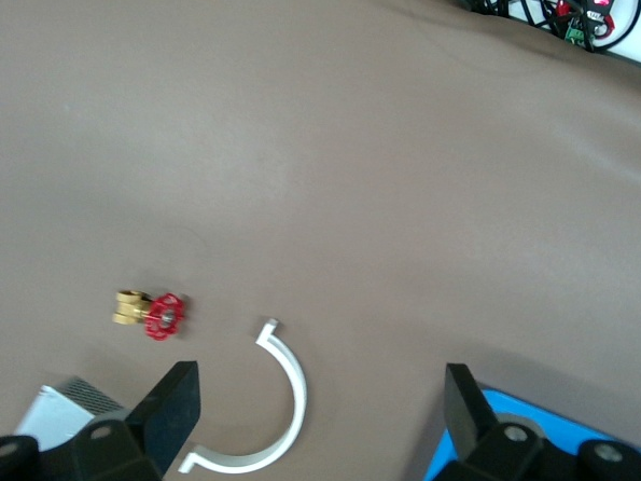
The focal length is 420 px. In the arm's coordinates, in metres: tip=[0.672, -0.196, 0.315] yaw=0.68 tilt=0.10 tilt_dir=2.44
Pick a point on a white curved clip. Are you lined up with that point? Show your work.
White curved clip: at (221, 463)
Going straight down, the gripper lands at: (345, 284)
Gap right in the image ≈ -0.144 m
Gap up in the image ≈ -0.199 m
Image right, in the arm's axes = (cos(yaw), sin(yaw)) = (cos(0.68), sin(0.68)) = (0.778, 0.629)
Image up, in the arm's axes = (-sin(yaw), cos(yaw)) = (-0.629, 0.778)
Move = gap right × image right + gap up × image up = -0.144 × (0.778, 0.629) + (-0.199) × (-0.629, 0.778) = (0.013, -0.245) m
Goal = tip + move = (0.672, -0.196) + (0.013, -0.245) = (0.685, -0.441) m
Distance to move = √(0.013² + (-0.245)²) = 0.245 m
Lined up (within 0.02 m)? 0.245 ≥ 0.02, so no
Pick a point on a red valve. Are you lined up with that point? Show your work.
Red valve: at (166, 314)
Going straight down, the gripper lands at: (345, 284)
Gap right in the image ≈ -0.195 m
Gap up in the image ≈ -0.026 m
Image right, in the arm's axes = (cos(yaw), sin(yaw)) = (cos(0.68), sin(0.68)) = (0.778, 0.629)
Image up, in the arm's axes = (-sin(yaw), cos(yaw)) = (-0.629, 0.778)
Move = gap right × image right + gap up × image up = -0.195 × (0.778, 0.629) + (-0.026) × (-0.629, 0.778) = (-0.135, -0.143) m
Goal = tip + move = (0.672, -0.196) + (-0.135, -0.143) = (0.537, -0.339) m
Distance to move = √((-0.135)² + (-0.143)²) = 0.197 m
Lined up (within 0.02 m)? 0.197 ≥ 0.02, so no
